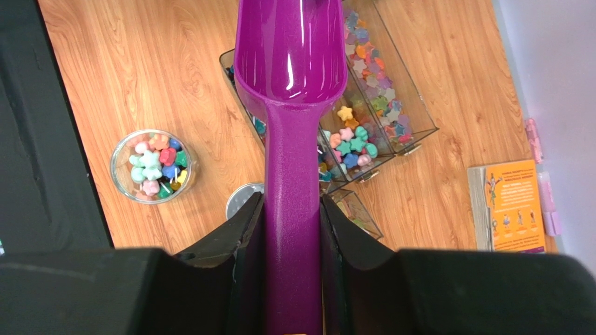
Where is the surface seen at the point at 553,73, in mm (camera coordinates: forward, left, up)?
(503, -440, 158)

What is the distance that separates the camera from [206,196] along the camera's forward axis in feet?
1.423

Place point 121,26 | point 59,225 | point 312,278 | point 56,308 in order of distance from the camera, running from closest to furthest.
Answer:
point 56,308 → point 312,278 → point 59,225 → point 121,26

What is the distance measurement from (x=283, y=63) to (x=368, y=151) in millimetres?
318

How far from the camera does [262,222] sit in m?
0.113

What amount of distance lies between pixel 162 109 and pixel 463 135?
0.492 metres

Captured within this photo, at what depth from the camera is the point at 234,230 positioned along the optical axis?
9.7 centimetres

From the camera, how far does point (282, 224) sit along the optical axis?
0.374 ft

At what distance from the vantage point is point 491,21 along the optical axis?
1.758ft

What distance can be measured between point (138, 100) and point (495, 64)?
1.965 feet

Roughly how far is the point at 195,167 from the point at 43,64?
0.240 metres

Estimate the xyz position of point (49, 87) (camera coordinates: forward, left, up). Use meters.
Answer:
(0.397, 0.327, 0.105)

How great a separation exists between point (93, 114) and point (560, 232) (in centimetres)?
78.5

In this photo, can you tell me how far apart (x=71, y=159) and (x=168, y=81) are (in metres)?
0.166

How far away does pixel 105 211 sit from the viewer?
407 millimetres

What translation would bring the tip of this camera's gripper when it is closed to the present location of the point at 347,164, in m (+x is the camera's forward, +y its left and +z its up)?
(0.311, -0.082, 0.020)

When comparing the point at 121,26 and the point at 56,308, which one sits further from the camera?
the point at 121,26

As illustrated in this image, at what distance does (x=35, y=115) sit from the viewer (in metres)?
0.392

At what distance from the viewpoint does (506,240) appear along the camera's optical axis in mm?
508

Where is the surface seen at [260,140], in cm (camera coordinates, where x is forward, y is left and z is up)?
(44.9, 5.1, 3.9)

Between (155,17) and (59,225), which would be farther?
(155,17)

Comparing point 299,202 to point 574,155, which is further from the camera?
point 574,155

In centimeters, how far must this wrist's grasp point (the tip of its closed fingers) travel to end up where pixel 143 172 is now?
29.7

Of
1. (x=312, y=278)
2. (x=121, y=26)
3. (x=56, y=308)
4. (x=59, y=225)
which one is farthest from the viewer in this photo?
(x=121, y=26)

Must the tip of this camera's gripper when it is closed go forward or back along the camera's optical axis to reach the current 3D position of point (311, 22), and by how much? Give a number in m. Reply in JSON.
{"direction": "forward", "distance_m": 0.019}

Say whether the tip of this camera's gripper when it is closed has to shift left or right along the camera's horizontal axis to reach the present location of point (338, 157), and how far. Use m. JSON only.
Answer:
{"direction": "right", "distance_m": 0.068}

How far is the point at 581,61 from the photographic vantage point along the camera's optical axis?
46.3cm
